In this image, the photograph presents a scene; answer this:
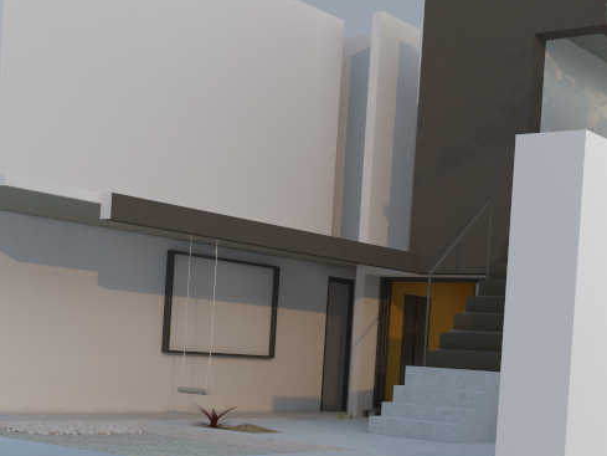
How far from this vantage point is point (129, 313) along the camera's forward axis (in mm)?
13658

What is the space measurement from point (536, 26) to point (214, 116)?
4305 mm

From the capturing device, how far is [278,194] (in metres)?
15.7

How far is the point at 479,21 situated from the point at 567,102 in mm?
1578

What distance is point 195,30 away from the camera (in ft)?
48.0

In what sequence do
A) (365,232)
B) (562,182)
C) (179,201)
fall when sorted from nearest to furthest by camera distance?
(562,182), (179,201), (365,232)

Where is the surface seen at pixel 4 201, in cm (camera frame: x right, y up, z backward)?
(-298, 23, -1160)

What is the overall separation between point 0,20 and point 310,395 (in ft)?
21.8

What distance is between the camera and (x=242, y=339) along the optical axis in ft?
49.4

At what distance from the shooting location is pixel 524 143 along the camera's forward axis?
6802 mm

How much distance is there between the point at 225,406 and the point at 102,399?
2.03 meters

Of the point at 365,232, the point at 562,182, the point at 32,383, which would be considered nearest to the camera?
the point at 562,182

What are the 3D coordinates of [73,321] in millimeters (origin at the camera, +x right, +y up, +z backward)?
(-2639, -1092, -13050)

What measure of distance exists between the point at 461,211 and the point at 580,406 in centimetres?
810

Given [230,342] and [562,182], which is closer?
[562,182]

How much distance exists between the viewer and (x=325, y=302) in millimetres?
16382

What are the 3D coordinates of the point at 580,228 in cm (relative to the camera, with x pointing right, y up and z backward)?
(165, 1, -647)

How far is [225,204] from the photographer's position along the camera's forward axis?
14.9 m

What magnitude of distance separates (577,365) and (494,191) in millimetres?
7855

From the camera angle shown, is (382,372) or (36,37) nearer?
(36,37)

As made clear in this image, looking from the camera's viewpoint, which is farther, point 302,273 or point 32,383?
point 302,273

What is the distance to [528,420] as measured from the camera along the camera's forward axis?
651cm

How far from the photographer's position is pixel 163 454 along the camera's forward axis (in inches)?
361
